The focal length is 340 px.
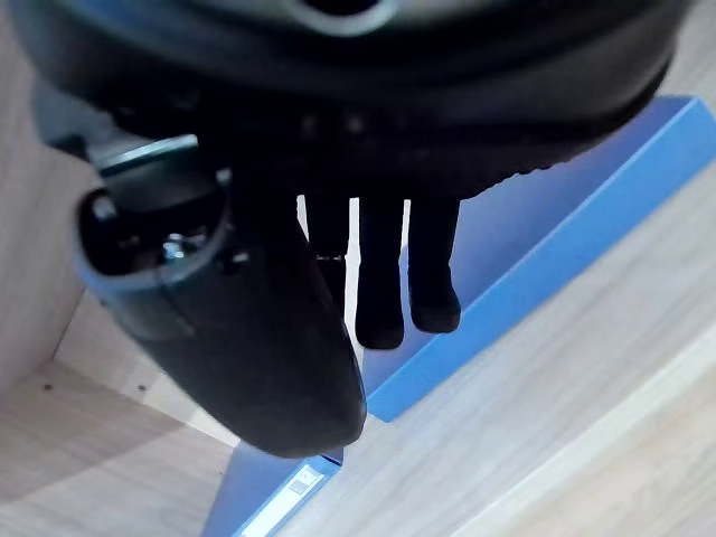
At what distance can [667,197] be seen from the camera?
8.01 inches

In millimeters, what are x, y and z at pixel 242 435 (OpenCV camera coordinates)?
(-27, 36, 75)

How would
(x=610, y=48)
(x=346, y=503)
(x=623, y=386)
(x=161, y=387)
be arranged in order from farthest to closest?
(x=161, y=387)
(x=346, y=503)
(x=623, y=386)
(x=610, y=48)

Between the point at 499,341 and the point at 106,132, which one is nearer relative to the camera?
the point at 106,132

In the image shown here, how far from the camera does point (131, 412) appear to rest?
560 millimetres

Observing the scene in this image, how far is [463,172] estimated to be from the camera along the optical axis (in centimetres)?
6.7

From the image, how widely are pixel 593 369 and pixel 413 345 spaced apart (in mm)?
135

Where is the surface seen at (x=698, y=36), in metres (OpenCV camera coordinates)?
(0.249, -0.177, 0.244)

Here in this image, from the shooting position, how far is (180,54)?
0.041m

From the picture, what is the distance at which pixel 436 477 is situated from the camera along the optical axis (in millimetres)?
235

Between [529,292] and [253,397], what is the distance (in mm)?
225

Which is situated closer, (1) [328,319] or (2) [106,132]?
(2) [106,132]

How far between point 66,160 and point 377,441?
412 mm

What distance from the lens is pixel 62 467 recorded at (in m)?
0.442

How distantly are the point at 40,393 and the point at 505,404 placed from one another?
0.647m

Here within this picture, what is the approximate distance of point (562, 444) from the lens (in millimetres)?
176

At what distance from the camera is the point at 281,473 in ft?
1.242

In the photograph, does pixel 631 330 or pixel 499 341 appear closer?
pixel 631 330

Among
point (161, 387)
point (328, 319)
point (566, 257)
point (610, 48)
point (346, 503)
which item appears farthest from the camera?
point (161, 387)

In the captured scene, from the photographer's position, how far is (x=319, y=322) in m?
0.068

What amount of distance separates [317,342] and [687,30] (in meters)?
0.383

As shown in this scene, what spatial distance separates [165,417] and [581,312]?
25.61 inches

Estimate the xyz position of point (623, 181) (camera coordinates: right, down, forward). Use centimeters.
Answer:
(15.7, -5.5, 20.6)
